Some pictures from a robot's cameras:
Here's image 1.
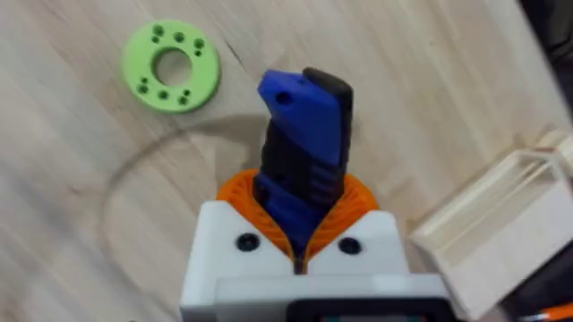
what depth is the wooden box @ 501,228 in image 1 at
around 0.379 meters

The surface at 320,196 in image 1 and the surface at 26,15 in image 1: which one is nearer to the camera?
the surface at 320,196 in image 1

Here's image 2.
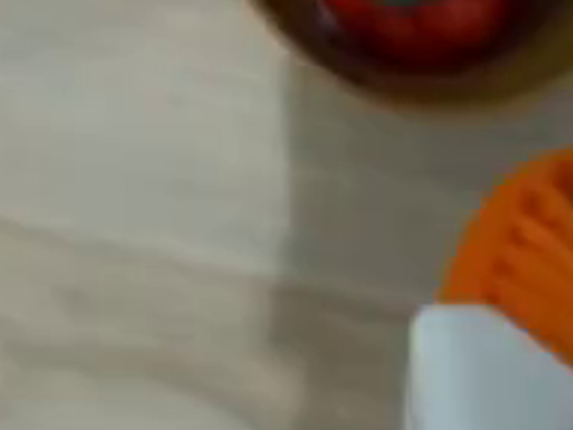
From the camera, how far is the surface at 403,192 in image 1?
around 0.403 meters

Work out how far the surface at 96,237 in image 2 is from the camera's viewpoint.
around 0.414 meters

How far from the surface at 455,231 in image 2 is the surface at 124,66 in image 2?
around 0.139 meters

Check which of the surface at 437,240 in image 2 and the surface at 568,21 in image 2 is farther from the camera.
the surface at 437,240 in image 2

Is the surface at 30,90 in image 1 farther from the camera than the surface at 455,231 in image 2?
no

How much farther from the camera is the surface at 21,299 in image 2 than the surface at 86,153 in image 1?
0.091 meters

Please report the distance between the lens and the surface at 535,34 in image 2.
around 0.366 meters

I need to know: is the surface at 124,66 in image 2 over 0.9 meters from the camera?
no

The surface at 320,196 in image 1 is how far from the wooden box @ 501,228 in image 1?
around 0.329 meters

